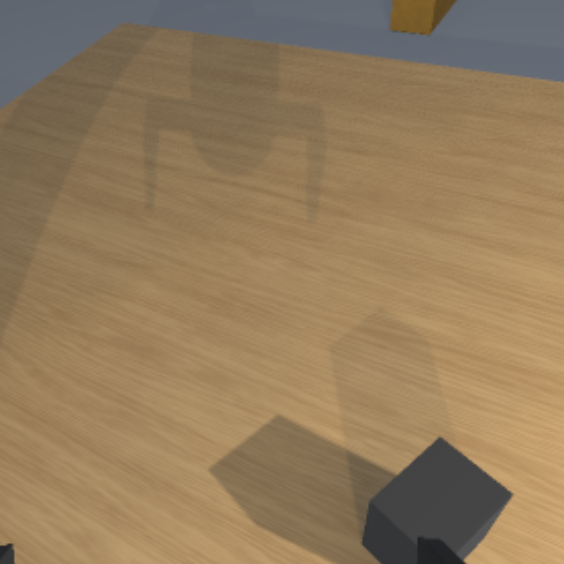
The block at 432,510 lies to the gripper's right.
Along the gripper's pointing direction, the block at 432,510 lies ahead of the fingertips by 7 centimetres.
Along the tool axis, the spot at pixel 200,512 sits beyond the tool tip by 13 centimetres.
